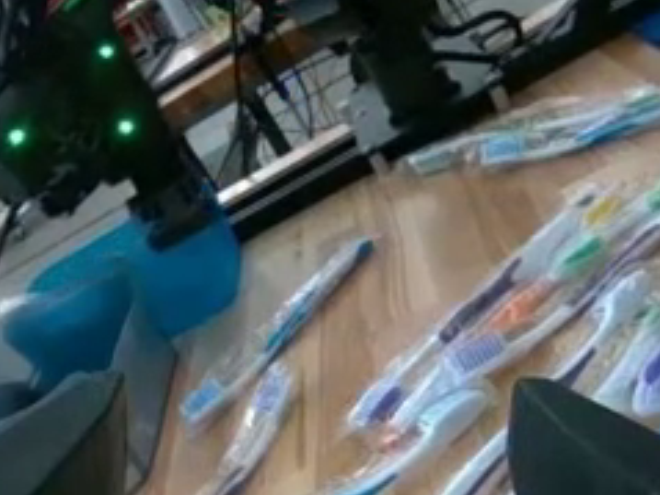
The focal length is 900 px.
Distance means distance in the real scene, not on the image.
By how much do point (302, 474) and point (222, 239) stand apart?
0.28 m

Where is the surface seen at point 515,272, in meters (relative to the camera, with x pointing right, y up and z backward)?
(0.089, -0.012, -0.448)

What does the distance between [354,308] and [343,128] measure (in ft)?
0.90

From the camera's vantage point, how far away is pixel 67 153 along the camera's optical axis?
57.6 cm

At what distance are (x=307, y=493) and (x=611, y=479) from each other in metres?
0.31

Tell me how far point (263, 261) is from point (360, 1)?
213 mm

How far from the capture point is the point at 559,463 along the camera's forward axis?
9.5cm

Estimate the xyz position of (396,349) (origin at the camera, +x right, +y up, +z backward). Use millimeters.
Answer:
(32, -51, -446)

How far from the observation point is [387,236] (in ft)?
1.88

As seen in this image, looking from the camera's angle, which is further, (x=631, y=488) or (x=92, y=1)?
(x=92, y=1)

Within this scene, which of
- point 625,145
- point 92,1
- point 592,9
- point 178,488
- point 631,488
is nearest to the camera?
point 631,488

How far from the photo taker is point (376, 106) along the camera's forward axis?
0.75m

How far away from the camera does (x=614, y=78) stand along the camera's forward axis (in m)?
0.61

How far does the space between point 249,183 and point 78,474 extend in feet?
2.24

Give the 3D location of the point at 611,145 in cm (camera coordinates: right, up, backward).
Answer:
(15.6, 5.7, -51.8)

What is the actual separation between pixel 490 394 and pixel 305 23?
407 mm

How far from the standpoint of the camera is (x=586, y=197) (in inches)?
18.58

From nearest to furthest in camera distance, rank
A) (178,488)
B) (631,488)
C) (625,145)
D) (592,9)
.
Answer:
1. (631,488)
2. (178,488)
3. (625,145)
4. (592,9)

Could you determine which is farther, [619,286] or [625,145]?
[625,145]

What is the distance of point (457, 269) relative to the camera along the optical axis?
0.48 metres

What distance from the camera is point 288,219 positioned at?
0.71m

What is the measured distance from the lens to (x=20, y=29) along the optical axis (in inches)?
21.15
